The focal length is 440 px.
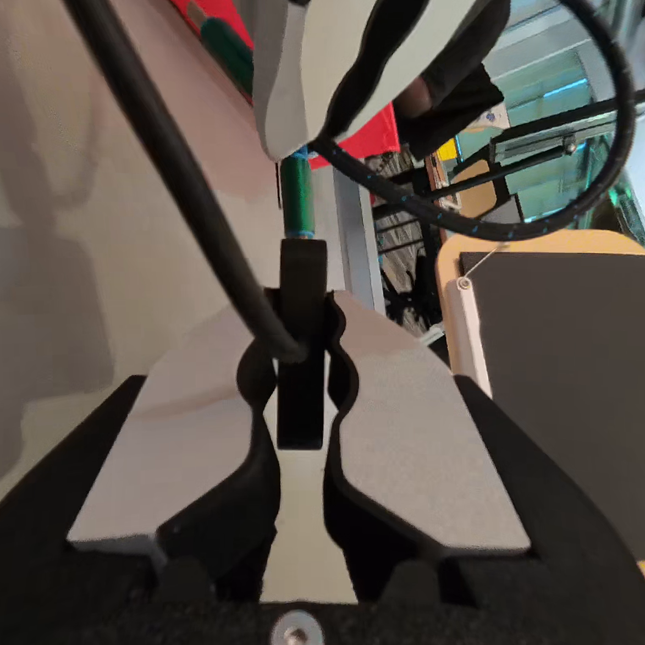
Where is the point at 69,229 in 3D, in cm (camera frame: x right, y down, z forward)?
(-11.0, -4.0, 18.7)

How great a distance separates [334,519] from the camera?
0.074 meters

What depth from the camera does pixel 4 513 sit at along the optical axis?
0.063 meters

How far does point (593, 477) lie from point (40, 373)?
1.371 ft

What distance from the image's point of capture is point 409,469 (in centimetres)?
7.4

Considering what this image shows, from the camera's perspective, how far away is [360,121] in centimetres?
15.0

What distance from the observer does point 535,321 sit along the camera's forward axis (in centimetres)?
43.7

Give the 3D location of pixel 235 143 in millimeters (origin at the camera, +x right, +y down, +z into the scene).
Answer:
(-70, -141, 351)

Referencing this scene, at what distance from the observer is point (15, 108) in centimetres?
17.6

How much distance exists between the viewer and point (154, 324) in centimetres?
22.2

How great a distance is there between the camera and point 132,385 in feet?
0.290

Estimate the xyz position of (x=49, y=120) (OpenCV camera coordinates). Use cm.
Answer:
(-12.0, -8.8, 19.1)

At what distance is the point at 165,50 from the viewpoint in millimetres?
288

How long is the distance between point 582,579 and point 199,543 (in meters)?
0.053
